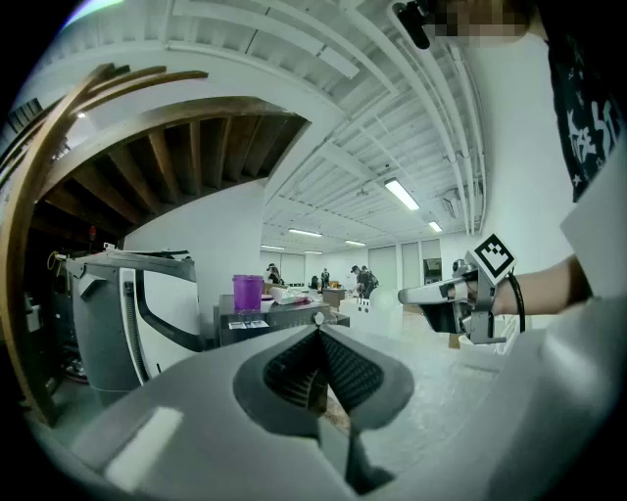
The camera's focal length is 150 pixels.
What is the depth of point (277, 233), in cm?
450.3
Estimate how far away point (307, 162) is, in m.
1.665
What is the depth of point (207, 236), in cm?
163.6
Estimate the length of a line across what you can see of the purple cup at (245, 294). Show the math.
Real span ≈ 14.5 cm
Edges: (233, 294), (262, 294)
Span in pixels = 262 - 233 = 29 px
